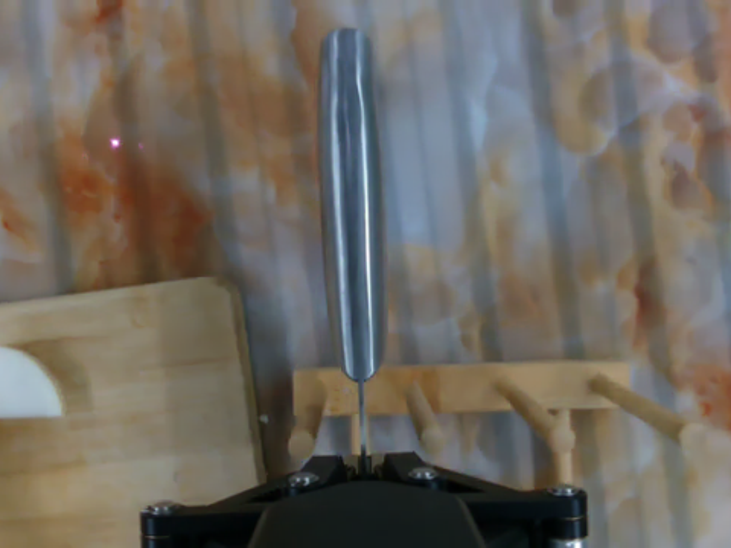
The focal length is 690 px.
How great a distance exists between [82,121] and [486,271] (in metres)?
0.21

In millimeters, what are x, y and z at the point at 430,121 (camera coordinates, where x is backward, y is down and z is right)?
(-338, -75, 32)

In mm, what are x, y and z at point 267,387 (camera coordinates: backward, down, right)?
(-337, 56, -48)

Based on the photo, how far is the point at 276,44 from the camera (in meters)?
0.34

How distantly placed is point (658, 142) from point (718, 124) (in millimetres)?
30

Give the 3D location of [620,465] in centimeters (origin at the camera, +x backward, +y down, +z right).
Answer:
(-33.7, 9.4, 12.5)

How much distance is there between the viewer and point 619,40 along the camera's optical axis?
33.8 cm

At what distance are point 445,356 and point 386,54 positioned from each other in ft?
0.50

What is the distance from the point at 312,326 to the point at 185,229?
7.9 cm

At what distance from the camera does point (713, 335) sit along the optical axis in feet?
1.11

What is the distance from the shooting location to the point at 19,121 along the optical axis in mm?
338

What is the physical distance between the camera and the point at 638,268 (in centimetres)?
33.7

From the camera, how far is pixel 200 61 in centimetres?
33.8

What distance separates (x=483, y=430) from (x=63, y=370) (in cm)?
20.1

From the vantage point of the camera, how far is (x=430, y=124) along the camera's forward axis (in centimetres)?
33.8

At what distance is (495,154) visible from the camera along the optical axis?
0.34m

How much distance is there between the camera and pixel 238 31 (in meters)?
0.34

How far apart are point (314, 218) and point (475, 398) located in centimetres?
11.6
